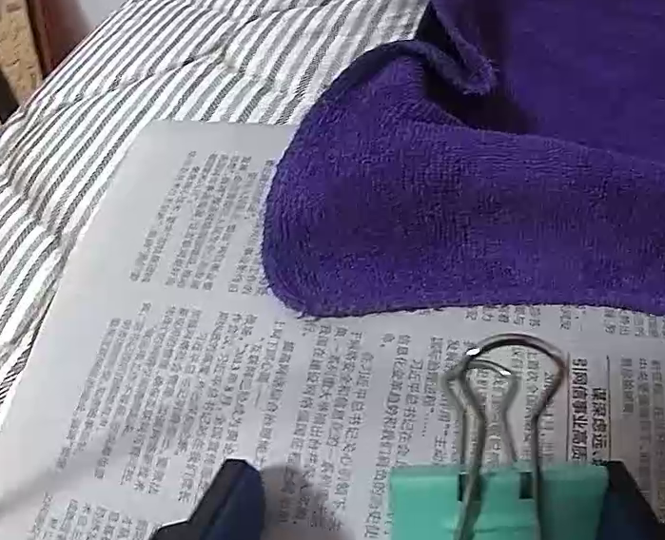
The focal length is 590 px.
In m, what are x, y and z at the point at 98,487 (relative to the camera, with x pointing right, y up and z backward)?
(-0.057, -0.049, -0.124)

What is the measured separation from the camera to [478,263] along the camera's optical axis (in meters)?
0.138

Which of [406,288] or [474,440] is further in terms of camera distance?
[406,288]

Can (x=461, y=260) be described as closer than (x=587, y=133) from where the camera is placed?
Yes

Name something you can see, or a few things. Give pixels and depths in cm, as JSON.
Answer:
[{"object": "green binder clip", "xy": [495, 530], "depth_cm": 9.6}]

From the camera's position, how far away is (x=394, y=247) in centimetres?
13.8

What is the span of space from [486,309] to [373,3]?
18.7 cm

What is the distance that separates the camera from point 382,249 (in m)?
0.138

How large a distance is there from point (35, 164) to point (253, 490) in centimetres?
17.5

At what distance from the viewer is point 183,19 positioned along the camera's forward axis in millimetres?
281

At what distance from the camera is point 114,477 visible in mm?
125

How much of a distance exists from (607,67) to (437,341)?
0.469 feet

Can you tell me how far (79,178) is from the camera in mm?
204

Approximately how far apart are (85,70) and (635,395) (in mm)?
273

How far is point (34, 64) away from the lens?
573mm

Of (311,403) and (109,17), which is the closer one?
(311,403)

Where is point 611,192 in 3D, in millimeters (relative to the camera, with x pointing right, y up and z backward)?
(63, 19, -122)

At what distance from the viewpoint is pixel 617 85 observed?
194mm
